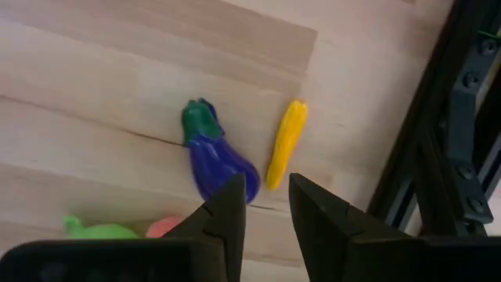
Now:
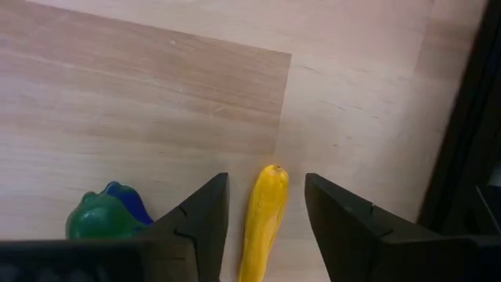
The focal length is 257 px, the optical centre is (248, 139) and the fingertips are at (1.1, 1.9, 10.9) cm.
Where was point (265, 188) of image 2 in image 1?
[292, 112]
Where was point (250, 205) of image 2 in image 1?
[281, 124]
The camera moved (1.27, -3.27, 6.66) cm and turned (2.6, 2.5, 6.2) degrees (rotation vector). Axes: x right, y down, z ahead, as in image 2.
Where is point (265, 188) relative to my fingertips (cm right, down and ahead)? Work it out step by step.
Match in image 1: (292, 112)
Lens distortion: small
Without the rotation = (292, 112) rotated by (-2.6, -2.5, -6.2) degrees = (278, 120)
Disparity in y = 120 - 188 = -68 px
Pixels from centre = 120 - 139 = -19 px
Depth = (focal length × move down - pixels from centre × move ahead) / disparity = (257 × (-3.27) - (-19) × 6.66) / (-68) = (-840.39 - (-126.54)) / (-68) = -713.85 / (-68) = 10.5 cm
Right of the camera = (x - centre x) × depth / focal length = (265 - 248) × 10.5 / 257 = 0.7 cm
Down from the camera = (y - centre y) × depth / focal length = (188 - 139) × 10.5 / 257 = 2.0 cm
From the fingertips = (right, down, depth) - fingertips = (0.7, 2.0, 10.5) - (1.1, 1.9, 10.9) = (-0.4, 0.1, -0.4) cm
Between the fingers? yes
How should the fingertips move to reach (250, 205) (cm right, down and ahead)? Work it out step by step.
Match in image 1: (281, 124)
Lens distortion: small
Without the rotation = (281, 124) rotated by (-2.6, -2.5, -6.2) degrees = (268, 133)
Disparity in y = 133 - 205 = -72 px
Pixels from centre = 133 - 139 = -6 px
Depth = (focal length × move down - pixels from centre × move ahead) / disparity = (257 × (-3.27) - (-6) × 6.66) / (-72) = (-840.39 - (-39.96)) / (-72) = -800.43 / (-72) = 11.1 cm
Right of the camera = (x - centre x) × depth / focal length = (250 - 248) × 11.1 / 257 = 0.1 cm
Down from the camera = (y - centre y) × depth / focal length = (205 - 139) × 11.1 / 257 = 2.9 cm
From the fingertips = (right, down, depth) - fingertips = (0.1, 2.9, 11.1) - (1.1, 1.9, 10.9) = (-1.0, 1.0, 0.2) cm
Between the fingers? maybe
